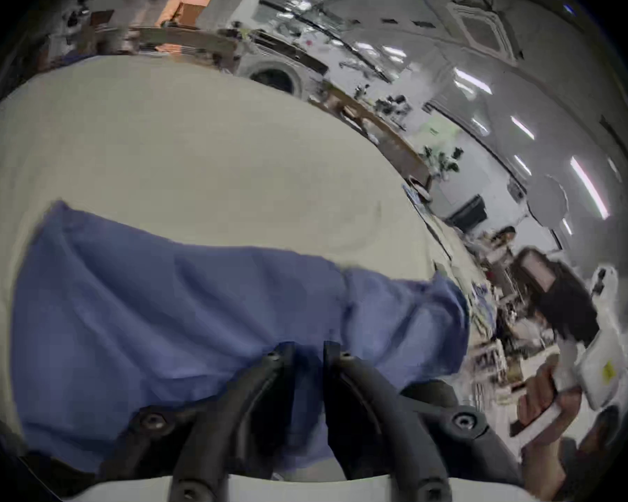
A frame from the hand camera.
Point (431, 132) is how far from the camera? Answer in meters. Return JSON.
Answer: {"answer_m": 3.915}
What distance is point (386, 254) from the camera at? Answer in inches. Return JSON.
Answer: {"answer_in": 12.1}
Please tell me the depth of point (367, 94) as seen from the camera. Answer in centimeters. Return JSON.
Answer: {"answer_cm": 499.6}
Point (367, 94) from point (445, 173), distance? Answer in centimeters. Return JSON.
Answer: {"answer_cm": 410.6}
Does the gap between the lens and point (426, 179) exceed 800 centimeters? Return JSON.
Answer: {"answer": false}
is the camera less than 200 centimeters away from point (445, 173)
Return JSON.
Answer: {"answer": false}
